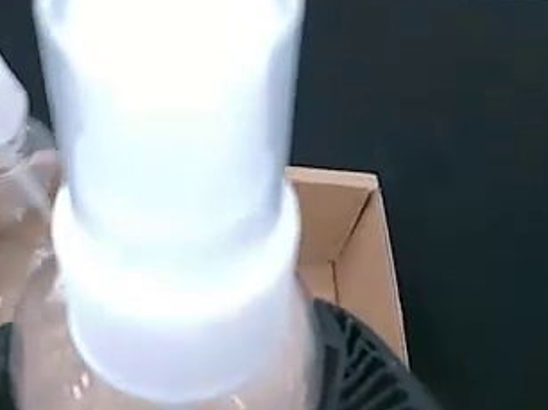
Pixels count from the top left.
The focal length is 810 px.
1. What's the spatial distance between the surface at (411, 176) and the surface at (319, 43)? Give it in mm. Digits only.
78
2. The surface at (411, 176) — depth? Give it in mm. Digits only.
353
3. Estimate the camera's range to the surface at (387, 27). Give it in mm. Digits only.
397
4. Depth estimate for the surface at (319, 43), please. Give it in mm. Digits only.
383
